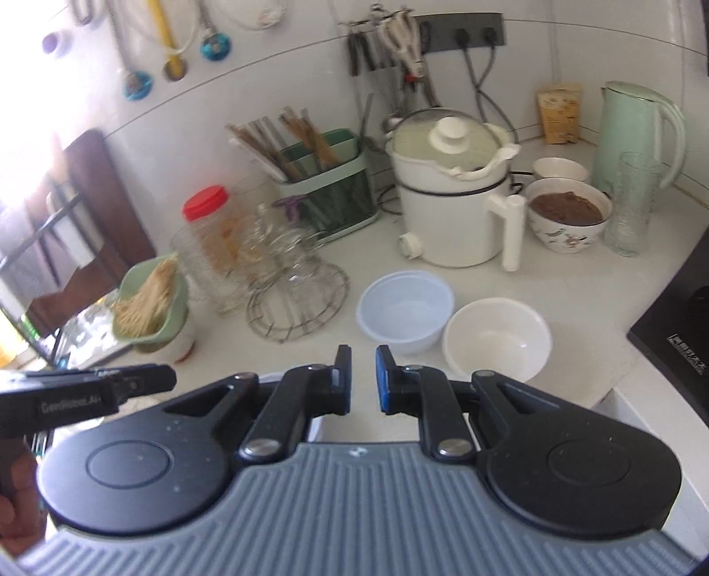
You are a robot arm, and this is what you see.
<question>Depth of the translucent plastic bowl at (406, 311) from the viewer?</question>
<answer>around 449 millimeters</answer>
<question>Depth of point (502, 33) from the viewer?</question>
<answer>around 581 millimeters</answer>
<question>Depth of point (134, 272) from the viewer?</question>
<answer>around 452 millimeters</answer>
<question>Depth of point (187, 343) from the viewer?</question>
<answer>around 447 millimeters</answer>
<question>Depth of the white bowl at (496, 339) from the viewer?</question>
<answer>around 375 millimeters</answer>
<question>Depth of point (511, 422) from the viewer?</question>
<answer>around 60 millimeters</answer>
<question>Who is nearer to the camera, point (457, 160) or point (342, 420)?</question>
<answer>point (342, 420)</answer>
